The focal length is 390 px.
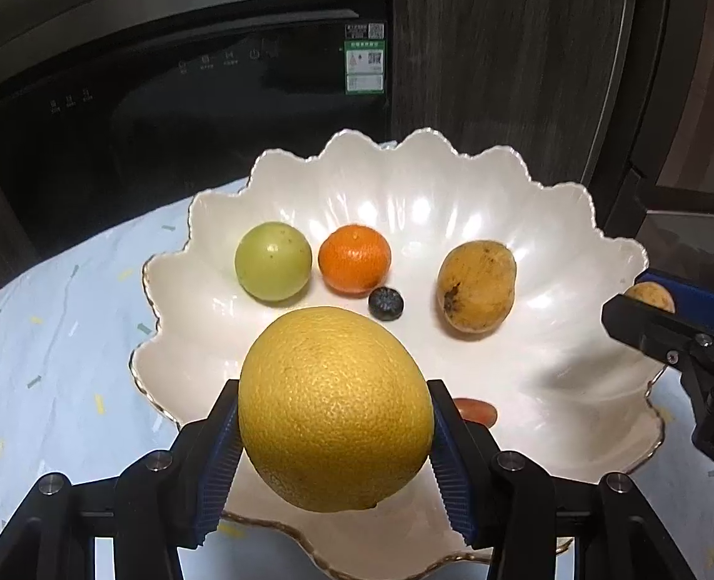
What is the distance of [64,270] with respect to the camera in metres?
0.274

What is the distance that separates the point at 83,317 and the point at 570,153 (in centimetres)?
62.0

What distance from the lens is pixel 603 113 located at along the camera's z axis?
426mm

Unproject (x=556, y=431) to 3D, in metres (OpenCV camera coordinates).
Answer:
(0.106, 0.074, 0.173)

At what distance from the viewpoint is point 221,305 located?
0.722 ft

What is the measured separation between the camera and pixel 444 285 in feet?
0.705

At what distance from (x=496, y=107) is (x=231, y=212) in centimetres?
36.8

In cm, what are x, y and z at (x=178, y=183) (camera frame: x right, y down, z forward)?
(-23.7, -14.3, 46.0)

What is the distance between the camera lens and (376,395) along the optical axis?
8.4 centimetres

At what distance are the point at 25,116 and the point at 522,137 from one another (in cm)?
67.5

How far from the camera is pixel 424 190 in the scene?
0.927ft

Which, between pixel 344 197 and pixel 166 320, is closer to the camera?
pixel 166 320

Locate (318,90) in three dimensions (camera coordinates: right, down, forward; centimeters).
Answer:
(-4.1, -22.7, 39.3)

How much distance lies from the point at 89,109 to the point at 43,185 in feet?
0.527

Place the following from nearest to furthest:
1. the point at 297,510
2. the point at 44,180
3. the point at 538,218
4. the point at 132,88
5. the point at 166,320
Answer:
the point at 297,510
the point at 166,320
the point at 538,218
the point at 132,88
the point at 44,180

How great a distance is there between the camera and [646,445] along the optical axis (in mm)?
113

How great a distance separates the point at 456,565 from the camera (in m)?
0.145

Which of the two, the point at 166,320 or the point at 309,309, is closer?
the point at 309,309

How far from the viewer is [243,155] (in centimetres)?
44.7

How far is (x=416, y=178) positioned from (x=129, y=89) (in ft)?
1.153

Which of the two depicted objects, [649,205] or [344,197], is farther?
[649,205]

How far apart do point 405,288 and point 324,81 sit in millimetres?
276

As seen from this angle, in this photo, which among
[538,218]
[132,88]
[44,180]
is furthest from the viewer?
[44,180]
